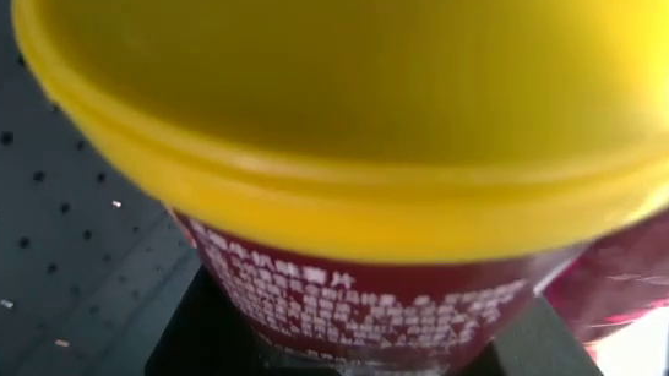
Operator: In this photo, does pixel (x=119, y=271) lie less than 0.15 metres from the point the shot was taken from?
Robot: Nope.
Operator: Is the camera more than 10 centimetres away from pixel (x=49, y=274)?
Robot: Yep.
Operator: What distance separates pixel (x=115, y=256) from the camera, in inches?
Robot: 9.7 inches.
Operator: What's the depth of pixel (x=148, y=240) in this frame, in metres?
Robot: 0.269 metres.
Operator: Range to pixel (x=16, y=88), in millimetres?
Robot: 160 millimetres.
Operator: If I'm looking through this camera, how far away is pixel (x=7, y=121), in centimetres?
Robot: 16.2 centimetres.
